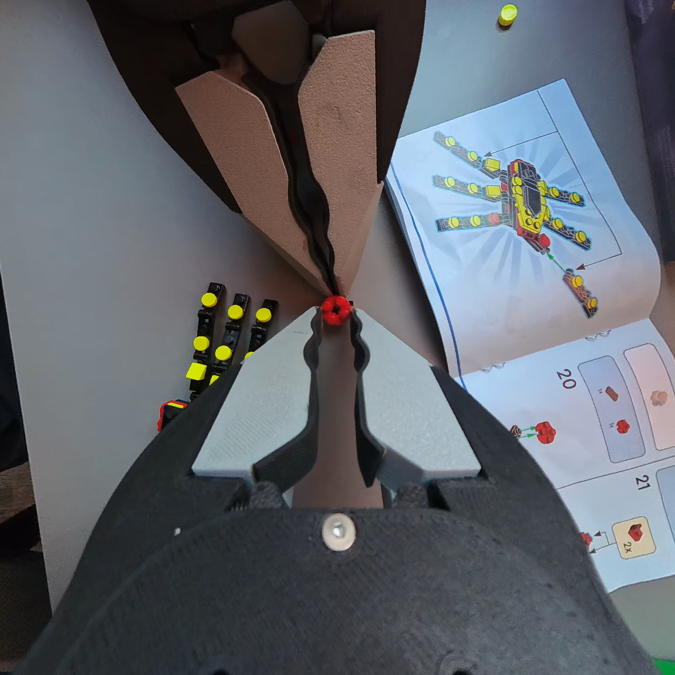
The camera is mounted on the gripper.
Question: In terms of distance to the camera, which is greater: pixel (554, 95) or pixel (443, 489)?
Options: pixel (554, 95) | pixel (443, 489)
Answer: pixel (554, 95)

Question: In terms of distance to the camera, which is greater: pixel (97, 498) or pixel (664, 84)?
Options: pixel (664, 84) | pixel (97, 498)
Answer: pixel (97, 498)

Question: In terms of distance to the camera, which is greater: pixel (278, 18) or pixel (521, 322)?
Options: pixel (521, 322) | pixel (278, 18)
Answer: pixel (521, 322)

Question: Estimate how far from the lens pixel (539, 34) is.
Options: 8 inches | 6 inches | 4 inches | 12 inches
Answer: 6 inches

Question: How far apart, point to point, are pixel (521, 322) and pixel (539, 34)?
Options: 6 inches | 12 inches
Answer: 6 inches

